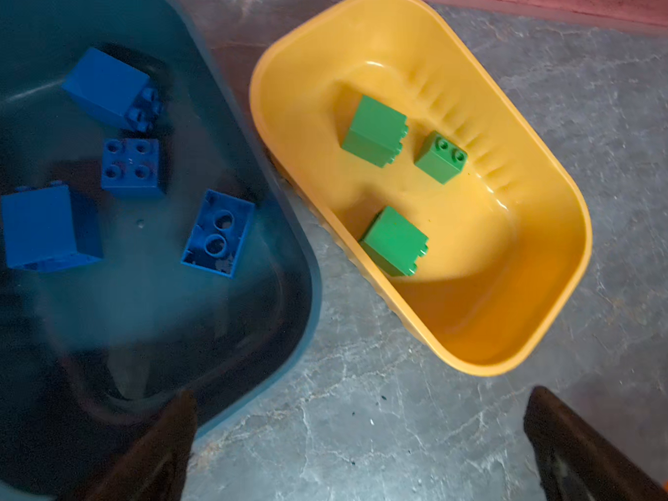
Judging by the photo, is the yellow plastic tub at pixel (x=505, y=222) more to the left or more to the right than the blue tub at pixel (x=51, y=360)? Right
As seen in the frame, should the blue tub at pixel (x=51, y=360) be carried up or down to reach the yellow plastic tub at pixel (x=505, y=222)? Up
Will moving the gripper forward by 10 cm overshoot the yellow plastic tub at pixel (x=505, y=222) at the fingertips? No
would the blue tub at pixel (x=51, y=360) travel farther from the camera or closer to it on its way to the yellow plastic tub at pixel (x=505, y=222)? Farther
